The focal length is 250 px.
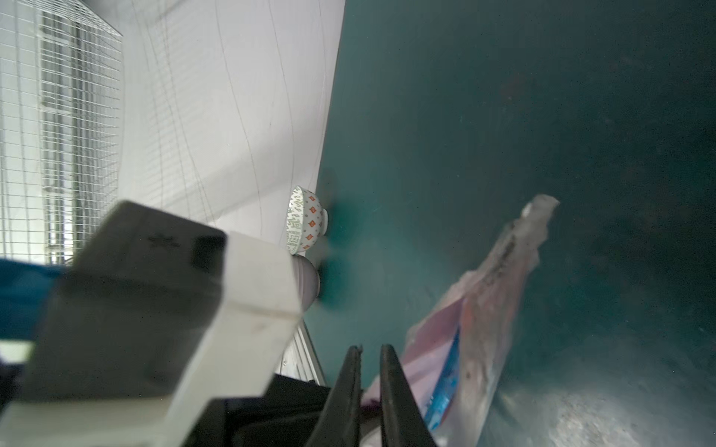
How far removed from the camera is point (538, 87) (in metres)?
0.16

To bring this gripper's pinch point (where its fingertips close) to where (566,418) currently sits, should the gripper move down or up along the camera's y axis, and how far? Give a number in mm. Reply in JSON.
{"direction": "down", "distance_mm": 50}

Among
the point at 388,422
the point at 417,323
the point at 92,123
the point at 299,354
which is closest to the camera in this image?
the point at 388,422

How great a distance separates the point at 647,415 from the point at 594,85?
15.2 cm

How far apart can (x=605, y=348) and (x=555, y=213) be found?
0.07 meters

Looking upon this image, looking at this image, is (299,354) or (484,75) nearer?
(484,75)

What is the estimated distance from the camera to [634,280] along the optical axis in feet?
0.39

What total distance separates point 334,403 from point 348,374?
0.060ft

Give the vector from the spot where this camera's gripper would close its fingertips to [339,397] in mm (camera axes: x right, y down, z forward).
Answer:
(-8, 2, -15)

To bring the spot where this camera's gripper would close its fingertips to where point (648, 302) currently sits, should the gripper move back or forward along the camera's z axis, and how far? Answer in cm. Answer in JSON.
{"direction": "forward", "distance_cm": 1.8}

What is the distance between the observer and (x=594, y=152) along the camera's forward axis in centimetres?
13.5

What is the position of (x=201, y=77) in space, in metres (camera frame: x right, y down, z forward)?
(-0.273, -0.227, 0.427)

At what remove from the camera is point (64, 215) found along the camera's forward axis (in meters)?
0.38

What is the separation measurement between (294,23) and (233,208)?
13.61 inches

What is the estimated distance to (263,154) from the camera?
50.2cm

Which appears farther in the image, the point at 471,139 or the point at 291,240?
the point at 291,240

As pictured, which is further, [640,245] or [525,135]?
[525,135]

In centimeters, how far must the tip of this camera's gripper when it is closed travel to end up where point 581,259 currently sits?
12.9

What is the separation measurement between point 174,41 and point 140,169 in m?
0.20

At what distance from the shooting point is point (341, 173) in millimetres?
424

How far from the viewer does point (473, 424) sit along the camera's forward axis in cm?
18.1

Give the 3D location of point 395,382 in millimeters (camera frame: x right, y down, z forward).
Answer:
(10, 46, 75)

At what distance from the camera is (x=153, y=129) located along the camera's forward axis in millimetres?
420

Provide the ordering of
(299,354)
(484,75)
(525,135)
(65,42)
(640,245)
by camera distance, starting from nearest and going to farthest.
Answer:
(640,245) → (525,135) → (484,75) → (65,42) → (299,354)

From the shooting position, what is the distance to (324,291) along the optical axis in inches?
17.54

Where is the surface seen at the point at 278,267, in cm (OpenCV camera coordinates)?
(-2.4, 1.3, 7.1)

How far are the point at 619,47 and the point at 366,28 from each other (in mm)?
348
